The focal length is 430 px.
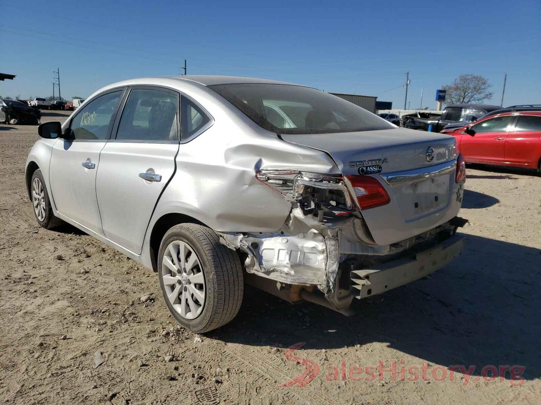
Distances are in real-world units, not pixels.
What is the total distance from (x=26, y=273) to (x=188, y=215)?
205 centimetres

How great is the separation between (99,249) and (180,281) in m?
2.00

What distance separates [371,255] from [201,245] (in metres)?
1.04

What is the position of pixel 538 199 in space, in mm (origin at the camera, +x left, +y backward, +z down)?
(-4676, -7457, -44)

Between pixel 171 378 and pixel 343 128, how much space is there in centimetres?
199

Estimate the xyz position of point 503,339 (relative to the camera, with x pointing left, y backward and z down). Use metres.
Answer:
(-1.65, -3.02, 0.97)

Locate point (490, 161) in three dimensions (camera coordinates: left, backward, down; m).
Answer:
(-5.39, -10.49, -1.01)

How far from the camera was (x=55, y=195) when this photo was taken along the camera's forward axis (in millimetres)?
4496

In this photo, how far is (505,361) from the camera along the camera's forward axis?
2.77 metres

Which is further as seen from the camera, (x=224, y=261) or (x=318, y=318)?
(x=318, y=318)

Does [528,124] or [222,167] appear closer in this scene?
[222,167]

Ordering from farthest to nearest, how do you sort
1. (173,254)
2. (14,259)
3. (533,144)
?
(533,144)
(14,259)
(173,254)

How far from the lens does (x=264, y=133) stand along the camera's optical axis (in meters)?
2.60

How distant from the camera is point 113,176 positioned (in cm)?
343

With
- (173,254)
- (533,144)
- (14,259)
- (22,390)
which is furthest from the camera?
(533,144)

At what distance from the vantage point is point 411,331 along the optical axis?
3.11 m

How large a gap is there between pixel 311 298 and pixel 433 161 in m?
1.21

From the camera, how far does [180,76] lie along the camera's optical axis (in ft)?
11.3

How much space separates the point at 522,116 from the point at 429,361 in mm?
9338

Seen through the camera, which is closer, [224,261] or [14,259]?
[224,261]

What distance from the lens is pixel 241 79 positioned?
3.57 meters

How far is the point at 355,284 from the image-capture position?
2436mm

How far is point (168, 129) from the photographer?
314cm
